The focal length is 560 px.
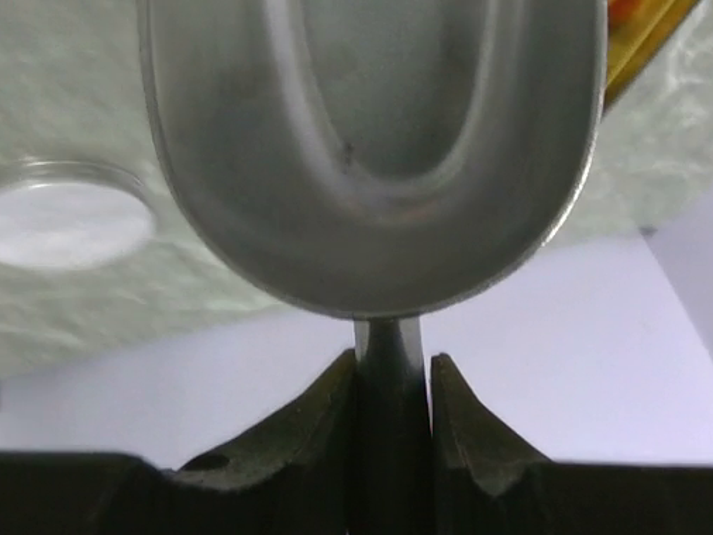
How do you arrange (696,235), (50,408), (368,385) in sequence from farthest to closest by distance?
1. (696,235)
2. (50,408)
3. (368,385)

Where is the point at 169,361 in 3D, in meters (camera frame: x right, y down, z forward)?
(-0.170, 0.086, 0.524)

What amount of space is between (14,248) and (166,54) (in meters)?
0.28

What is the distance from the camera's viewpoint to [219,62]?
0.12m

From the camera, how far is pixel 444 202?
11.4 cm

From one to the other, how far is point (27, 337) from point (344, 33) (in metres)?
0.44

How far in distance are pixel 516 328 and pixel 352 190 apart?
1.619 feet

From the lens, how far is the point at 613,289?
0.61m

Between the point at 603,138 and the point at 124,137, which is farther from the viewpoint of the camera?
the point at 603,138

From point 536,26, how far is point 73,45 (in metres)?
0.19

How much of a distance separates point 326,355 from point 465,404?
1.515ft

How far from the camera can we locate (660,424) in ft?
1.81

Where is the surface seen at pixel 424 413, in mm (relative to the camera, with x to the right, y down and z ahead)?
(10, 22, 83)

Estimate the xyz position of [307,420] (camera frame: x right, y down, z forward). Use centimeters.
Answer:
(-0.7, 2.2, 8.0)

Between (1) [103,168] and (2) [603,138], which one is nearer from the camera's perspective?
(1) [103,168]

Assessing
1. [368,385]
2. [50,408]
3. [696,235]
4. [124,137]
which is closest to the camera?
[368,385]

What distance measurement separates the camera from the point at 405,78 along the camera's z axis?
118mm

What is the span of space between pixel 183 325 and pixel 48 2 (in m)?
0.36

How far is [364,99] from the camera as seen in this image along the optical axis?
12.1 centimetres

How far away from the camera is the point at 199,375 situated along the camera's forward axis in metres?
0.52

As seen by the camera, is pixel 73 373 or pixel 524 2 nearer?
pixel 524 2

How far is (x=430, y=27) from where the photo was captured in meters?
0.11

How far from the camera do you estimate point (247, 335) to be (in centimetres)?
54.1
